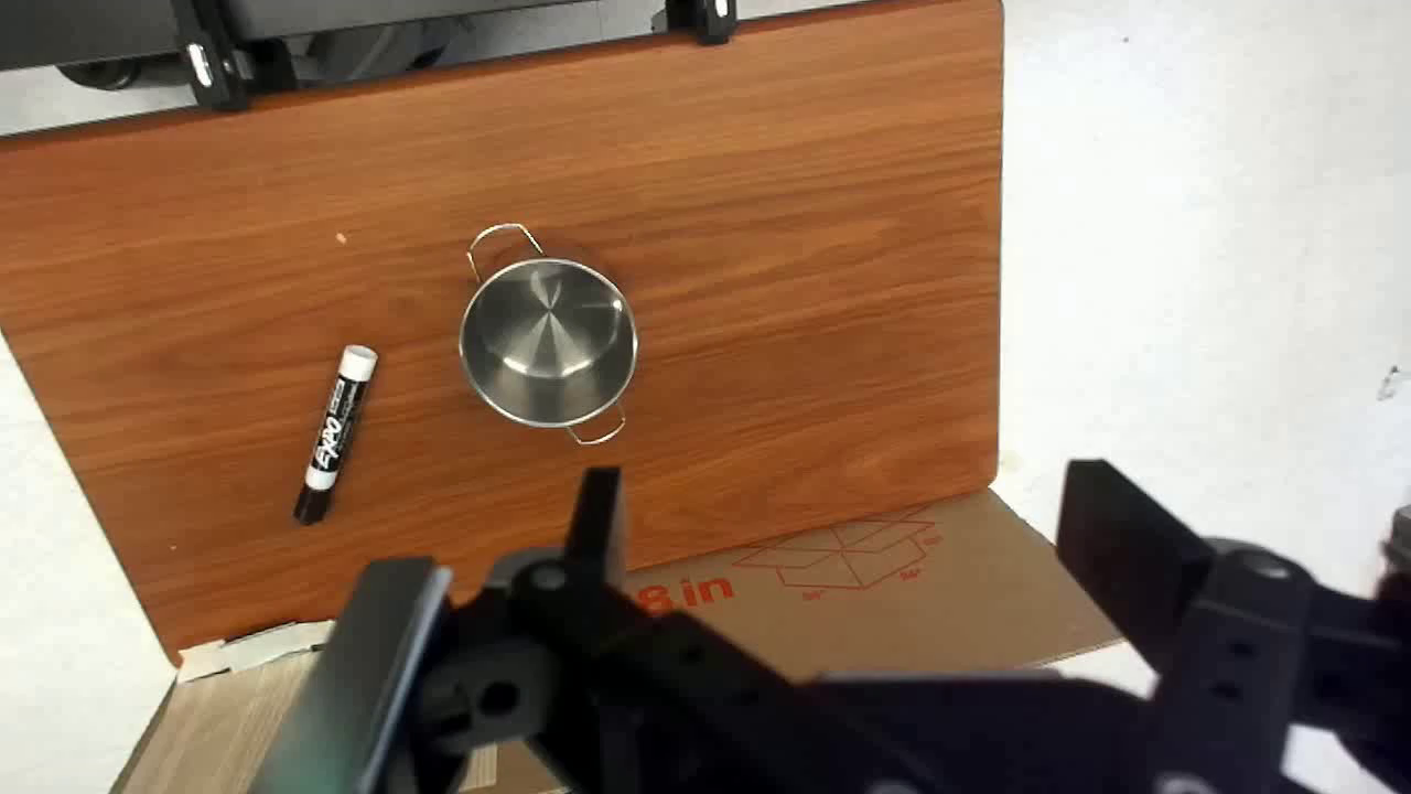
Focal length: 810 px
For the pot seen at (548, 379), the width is 10.0 centimeters.
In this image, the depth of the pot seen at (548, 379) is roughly 48.9 centimeters.
